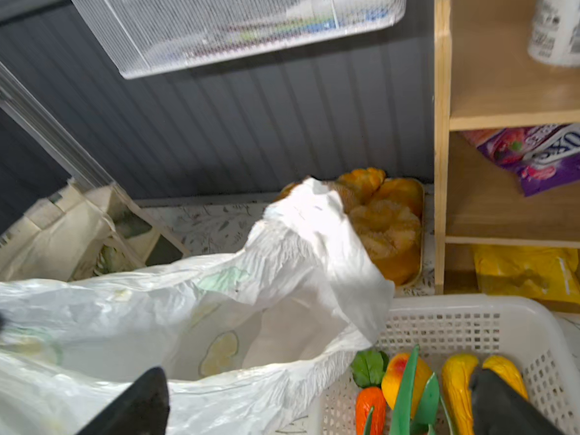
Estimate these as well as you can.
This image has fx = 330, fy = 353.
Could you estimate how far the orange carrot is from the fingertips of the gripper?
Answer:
0.362 meters.
